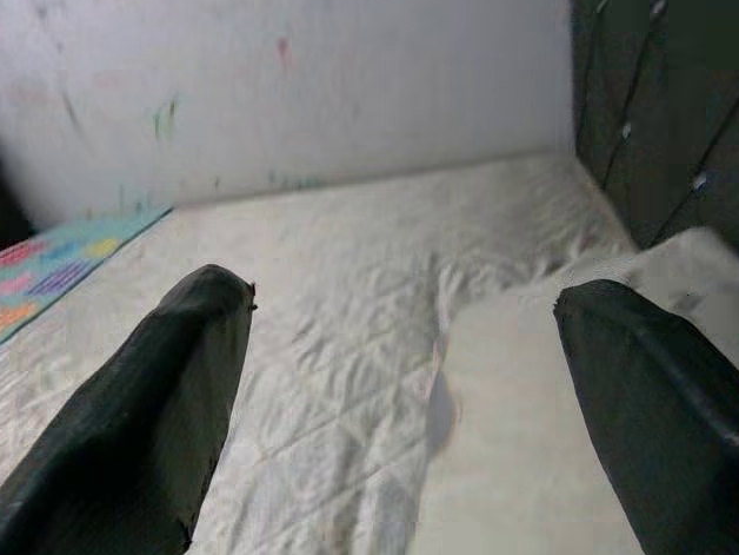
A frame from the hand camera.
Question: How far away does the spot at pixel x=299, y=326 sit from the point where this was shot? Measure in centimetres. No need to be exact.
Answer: The spot at pixel x=299, y=326 sits about 80 cm away.

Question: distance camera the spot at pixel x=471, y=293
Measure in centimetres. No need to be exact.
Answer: The spot at pixel x=471, y=293 sits about 78 cm away.

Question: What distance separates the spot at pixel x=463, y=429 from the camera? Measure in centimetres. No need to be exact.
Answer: Depth: 39 cm.

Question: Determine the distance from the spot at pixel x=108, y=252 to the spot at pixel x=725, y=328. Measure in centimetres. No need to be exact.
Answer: Estimated: 138 cm.

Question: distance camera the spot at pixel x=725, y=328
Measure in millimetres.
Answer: 376 mm from the camera.

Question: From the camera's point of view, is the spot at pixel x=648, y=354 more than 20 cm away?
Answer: No

